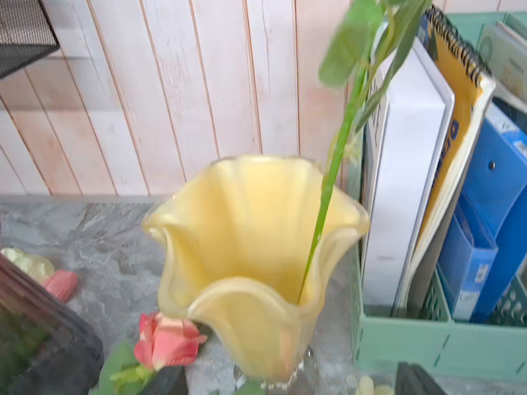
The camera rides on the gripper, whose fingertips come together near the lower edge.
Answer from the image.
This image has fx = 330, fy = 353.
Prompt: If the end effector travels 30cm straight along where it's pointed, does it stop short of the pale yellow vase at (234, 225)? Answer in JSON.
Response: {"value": false}

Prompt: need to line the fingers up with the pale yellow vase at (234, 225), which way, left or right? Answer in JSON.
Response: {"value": "left"}

